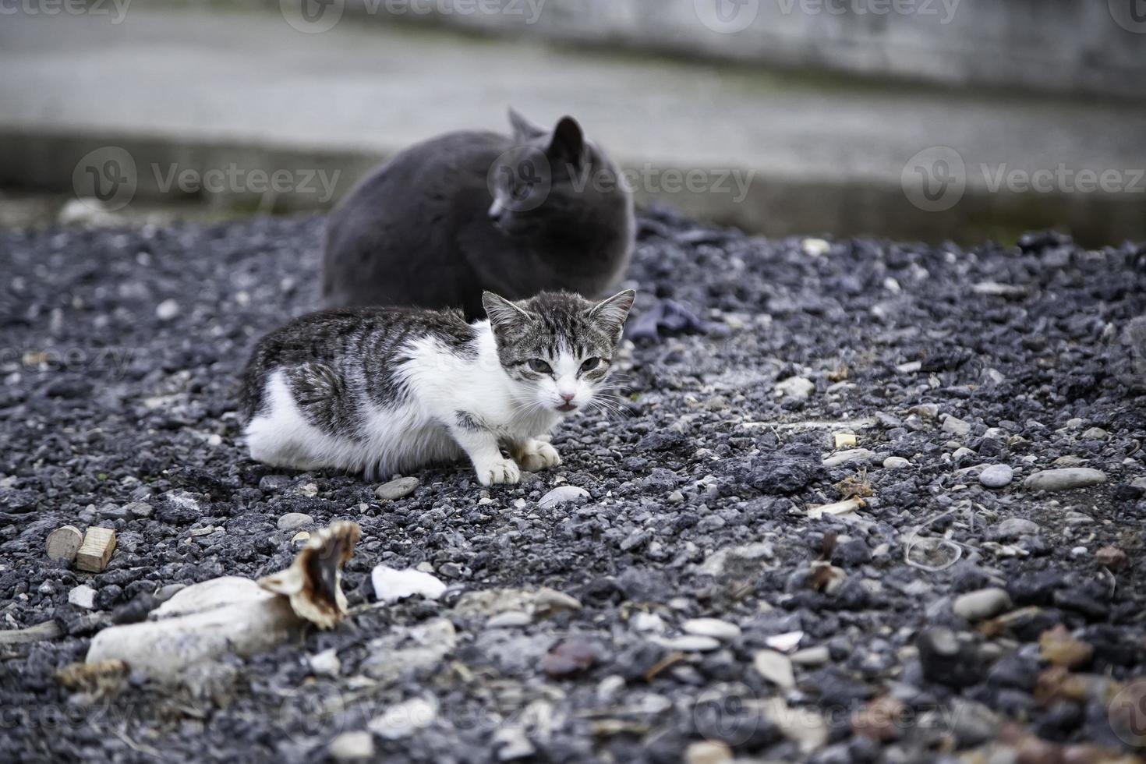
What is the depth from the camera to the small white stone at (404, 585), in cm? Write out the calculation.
Opposite edges: (371, 577), (446, 590)
Actual size parallel to the image plane ≈ 19.8 cm
Size in the image = √((446 - 371)² + (590 - 577)²) = 76 px
Focal length ≈ 1100 px
Depth = focal length × actual size / size in the image = 1100 × 19.8 / 76 = 286.6 cm
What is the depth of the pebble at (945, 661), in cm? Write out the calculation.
Opposite edges: (919, 657), (982, 657)
Actual size parallel to the image plane ≈ 13.0 cm
Size in the image = 982 - 919 = 63 px
Depth = focal length × actual size / size in the image = 1100 × 13.0 / 63 = 227.0 cm
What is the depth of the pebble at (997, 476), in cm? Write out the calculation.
Opposite edges: (978, 475), (1013, 475)
Actual size parallel to the image plane ≈ 9.7 cm
Size in the image = 1013 - 978 = 35 px
Depth = focal length × actual size / size in the image = 1100 × 9.7 / 35 = 304.9 cm
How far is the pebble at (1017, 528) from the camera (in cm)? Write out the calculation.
Opposite edges: (988, 533), (1036, 524)
Actual size parallel to the image plane ≈ 12.4 cm
Size in the image = √((1036 - 988)² + (533 - 524)²) = 49 px
Depth = focal length × actual size / size in the image = 1100 × 12.4 / 49 = 278.4 cm
